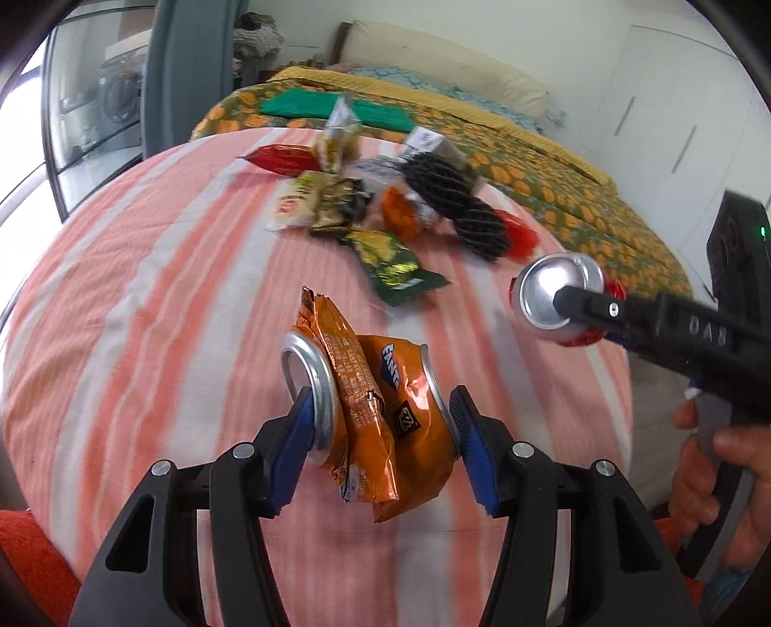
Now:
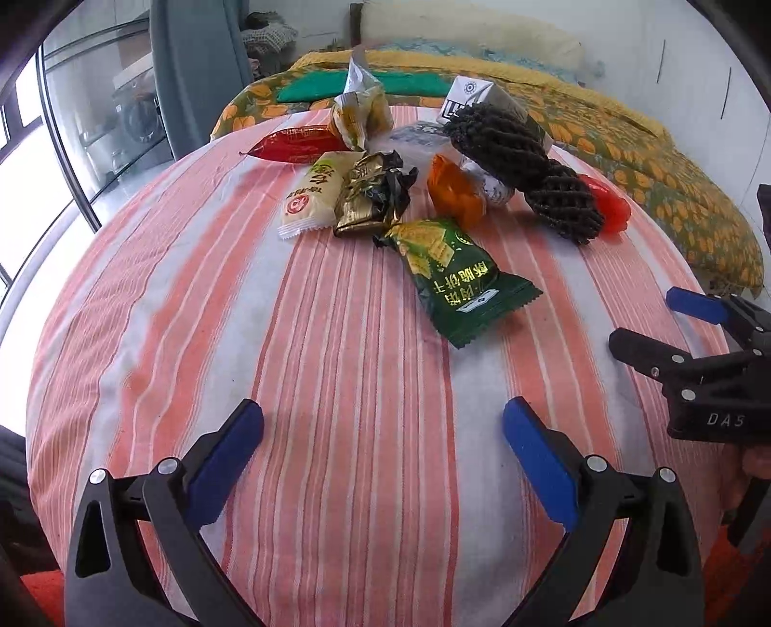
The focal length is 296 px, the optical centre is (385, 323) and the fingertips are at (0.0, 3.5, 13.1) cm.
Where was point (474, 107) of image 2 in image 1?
[425, 155]
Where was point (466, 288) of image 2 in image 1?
[400, 276]
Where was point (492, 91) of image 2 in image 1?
[442, 144]
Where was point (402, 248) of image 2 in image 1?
[359, 246]
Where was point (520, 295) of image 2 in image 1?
[436, 284]
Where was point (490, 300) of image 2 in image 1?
[416, 285]
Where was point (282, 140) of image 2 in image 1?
[274, 153]
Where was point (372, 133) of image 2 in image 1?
[345, 161]
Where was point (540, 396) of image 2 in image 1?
[445, 348]
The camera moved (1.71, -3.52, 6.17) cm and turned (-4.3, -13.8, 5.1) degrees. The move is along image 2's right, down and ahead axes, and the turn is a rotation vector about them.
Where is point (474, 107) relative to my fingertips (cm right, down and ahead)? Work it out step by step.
Match in image 1: (425, 155)
Lens distortion: too large to triangulate
Estimated depth ~ 14.0 cm
Right of the camera ~ 5.5 cm
Down from the camera ~ -13.2 cm
Offset = (right, down, depth) - fingertips = (5.5, -13.2, 14.0) - (0.0, 3.5, 13.1) = (5.5, -16.7, 0.9) cm
Between the fingers? no
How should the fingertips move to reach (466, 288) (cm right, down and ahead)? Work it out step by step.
Match in image 1: (400, 276)
Lens distortion: small
Without the rotation = (400, 276) rotated by (4.3, 13.8, -5.1) degrees = (469, 246)
Shift in y = 246 - 288 = -42 px
Pixels from centre = 246 - 323 = -77 px
Depth = (focal length * move down - pixels from centre * move ahead) / shift = (296 * (-3.52) - (-77) * 6.17) / (-42) = (-1041.92 - (-475.09)) / (-42) = -566.83 / (-42) = 13.5 cm
Right of the camera = (x - centre x) * depth / focal length = (466 - 385) * 13.5 / 296 = 3.7 cm
Down from the camera = (y - centre y) * depth / focal length = (288 - 323) * 13.5 / 296 = -1.6 cm
Offset = (right, down, depth) - fingertips = (3.7, -1.6, 13.5) - (0.0, 3.5, 13.1) = (3.7, -5.1, 0.4) cm
Between the fingers? no
